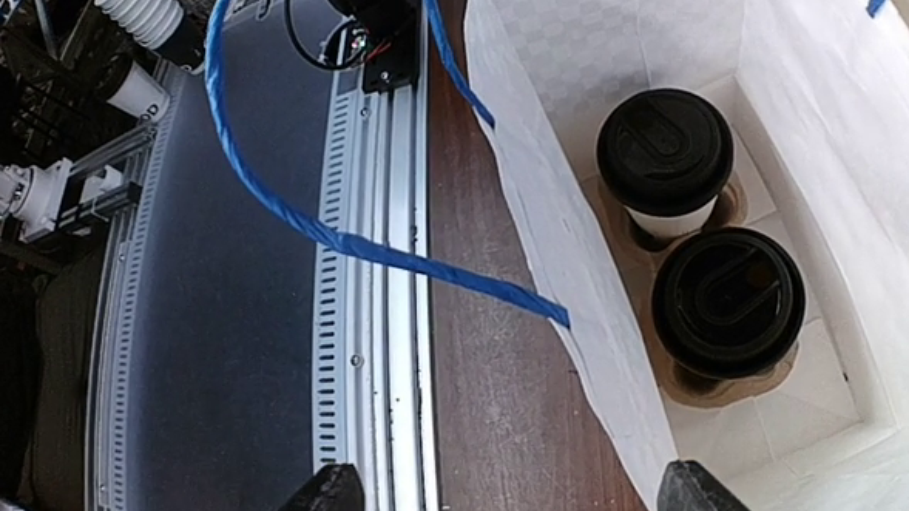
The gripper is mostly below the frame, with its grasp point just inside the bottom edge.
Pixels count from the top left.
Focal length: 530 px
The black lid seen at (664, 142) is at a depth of 12.3 in.
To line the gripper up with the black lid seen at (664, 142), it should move 3.9 in right and 0.1 in up.
